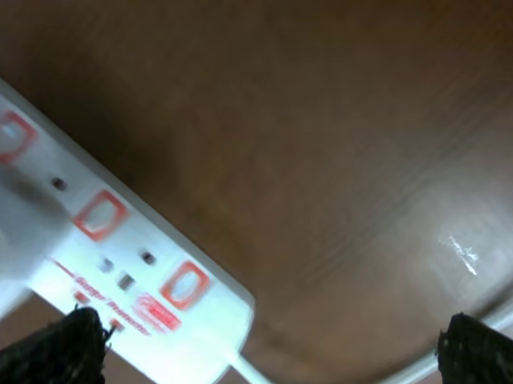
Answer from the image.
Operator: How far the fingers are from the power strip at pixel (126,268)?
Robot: 4.4 inches
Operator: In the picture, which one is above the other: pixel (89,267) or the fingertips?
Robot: pixel (89,267)
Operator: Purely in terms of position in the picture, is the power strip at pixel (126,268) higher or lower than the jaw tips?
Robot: higher
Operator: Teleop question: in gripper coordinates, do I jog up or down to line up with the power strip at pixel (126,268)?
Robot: down
